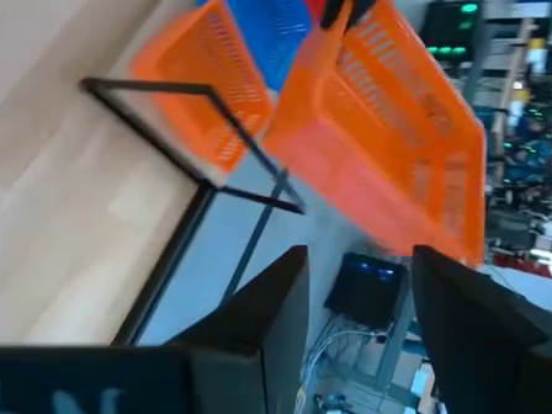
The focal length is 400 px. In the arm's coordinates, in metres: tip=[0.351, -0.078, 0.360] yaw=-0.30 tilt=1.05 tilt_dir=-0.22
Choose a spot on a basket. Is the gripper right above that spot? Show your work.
Basket: pixel (378, 128)
Going straight down, the gripper lands: left of the image
Gap right in the image: about 0.219 m
Gap up in the image: about 0.012 m
Image right, in the arm's axes = (cos(yaw), sin(yaw)) = (cos(-0.30), sin(-0.30)) = (0.955, -0.296)
Image up, in the arm's axes = (-sin(yaw), cos(yaw)) = (0.296, 0.955)
Move = gap right * image right + gap up * image up = 0.219 * (0.955, -0.296) + 0.012 * (0.296, 0.955) = (0.213, -0.053) m
Target = tip + move = (0.351, -0.078) + (0.213, -0.053) = (0.564, -0.131) m
Distance to move = sqrt(0.213^2 + (-0.053)^2) = 0.219 m
Lined up (within 0.02 m)? 0.219 >= 0.02, so no
